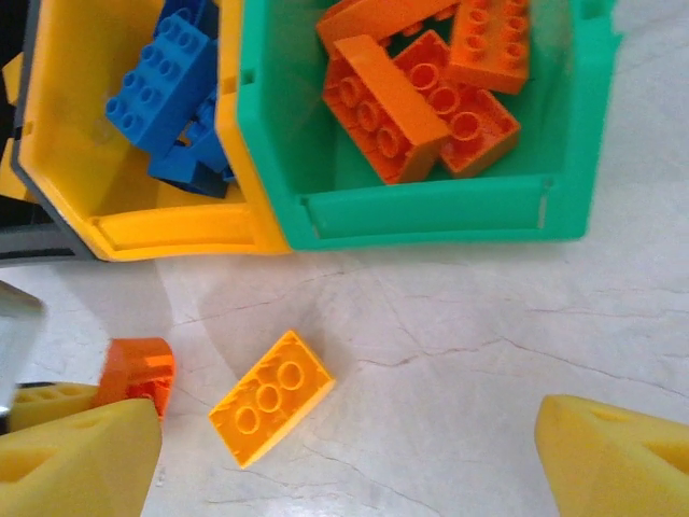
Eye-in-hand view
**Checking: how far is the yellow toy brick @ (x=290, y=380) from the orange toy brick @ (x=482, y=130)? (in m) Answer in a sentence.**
I get 0.141 metres.

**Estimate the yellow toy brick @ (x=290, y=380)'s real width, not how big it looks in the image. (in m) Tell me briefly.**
Approximately 0.033 metres.

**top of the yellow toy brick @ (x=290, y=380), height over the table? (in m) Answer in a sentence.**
Its top is 0.022 metres up.

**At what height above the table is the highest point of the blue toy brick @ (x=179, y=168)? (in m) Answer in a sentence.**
It reaches 0.037 metres.

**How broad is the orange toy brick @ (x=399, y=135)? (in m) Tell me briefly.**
roughly 0.034 metres

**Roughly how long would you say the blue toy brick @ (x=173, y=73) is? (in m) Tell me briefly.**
Roughly 0.063 metres.

